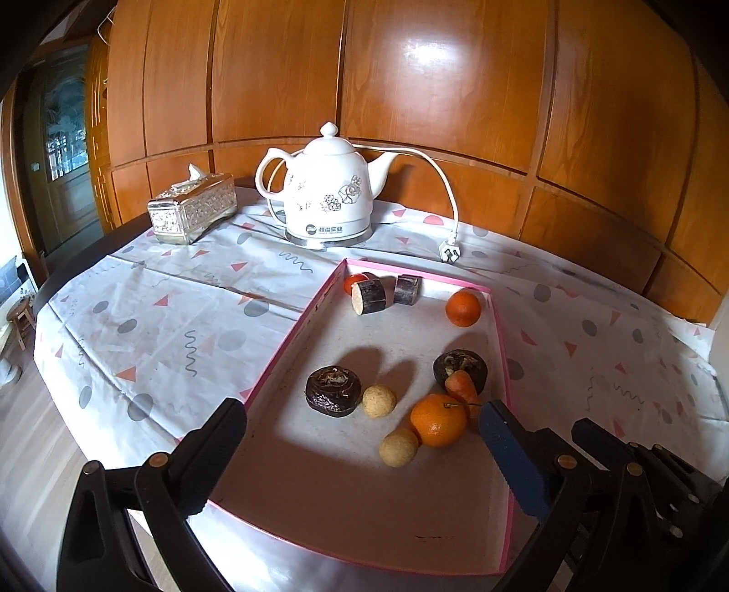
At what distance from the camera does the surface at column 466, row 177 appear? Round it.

approx. 44 centimetres

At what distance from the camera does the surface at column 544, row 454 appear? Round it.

approx. 6 centimetres

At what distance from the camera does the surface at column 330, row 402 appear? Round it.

approx. 19 centimetres

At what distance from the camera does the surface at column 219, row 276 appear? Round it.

approx. 35 centimetres

